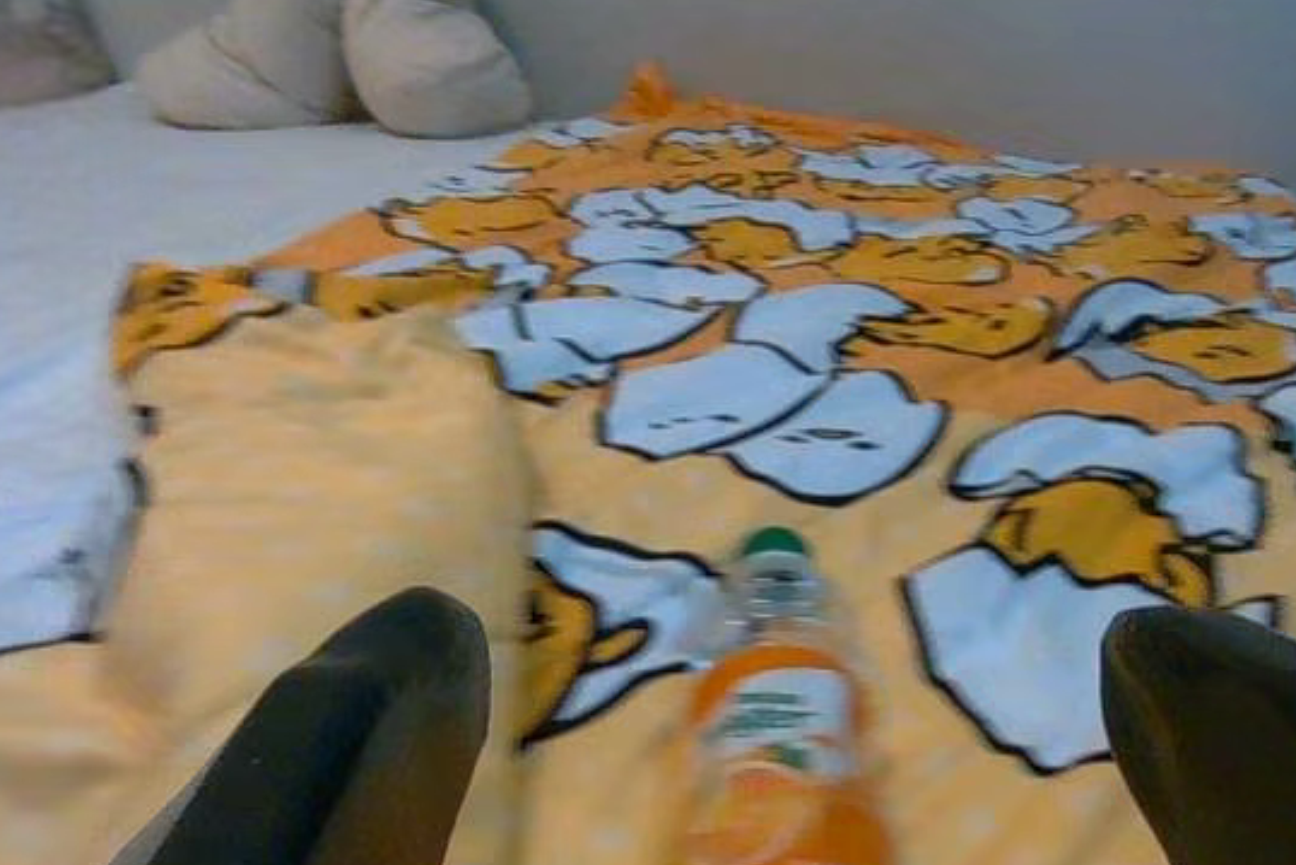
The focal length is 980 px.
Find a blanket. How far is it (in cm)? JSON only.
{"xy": [1044, 396], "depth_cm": 50.0}
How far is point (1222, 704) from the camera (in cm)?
8.3
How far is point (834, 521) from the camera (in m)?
0.389
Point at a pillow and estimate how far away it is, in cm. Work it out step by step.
Location: (432, 73)
Opposite edges: (348, 56), (511, 56)
Size in pixels = 511 - 348 = 163 px
Real size ~ 18.4 cm
Depth = focal length * real size / size in pixels = 980 * 18.4 / 163 = 110.6 cm
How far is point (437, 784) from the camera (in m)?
0.089
